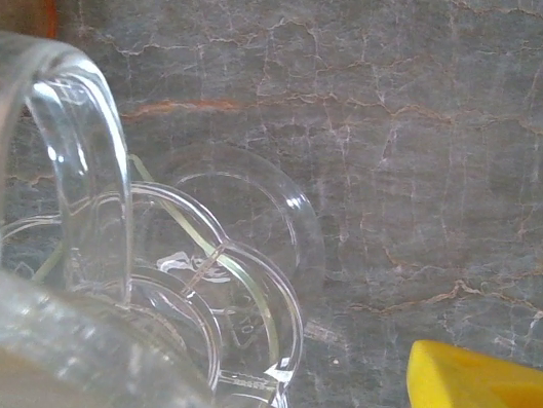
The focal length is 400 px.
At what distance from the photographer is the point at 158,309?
22.6cm

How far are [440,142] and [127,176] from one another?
0.547 feet

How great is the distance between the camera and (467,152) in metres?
0.207

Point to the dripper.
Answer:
(95, 345)

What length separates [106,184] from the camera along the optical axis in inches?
8.58

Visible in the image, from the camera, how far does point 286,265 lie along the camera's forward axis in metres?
0.221

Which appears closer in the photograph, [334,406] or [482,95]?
[482,95]

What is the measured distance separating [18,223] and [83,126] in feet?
0.222

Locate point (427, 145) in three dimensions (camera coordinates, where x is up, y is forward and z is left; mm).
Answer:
(30, 207, -81)

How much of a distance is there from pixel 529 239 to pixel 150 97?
0.215 m

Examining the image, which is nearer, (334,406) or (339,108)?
(339,108)

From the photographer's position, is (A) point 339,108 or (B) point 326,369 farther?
(B) point 326,369

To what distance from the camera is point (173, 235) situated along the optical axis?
0.724 ft

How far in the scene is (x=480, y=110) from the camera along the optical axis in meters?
0.203

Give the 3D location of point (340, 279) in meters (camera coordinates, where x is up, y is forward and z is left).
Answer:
(-0.041, 0.220, -0.038)

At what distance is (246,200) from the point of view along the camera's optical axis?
0.710ft

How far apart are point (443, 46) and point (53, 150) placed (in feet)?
0.689

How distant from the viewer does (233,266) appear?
222mm
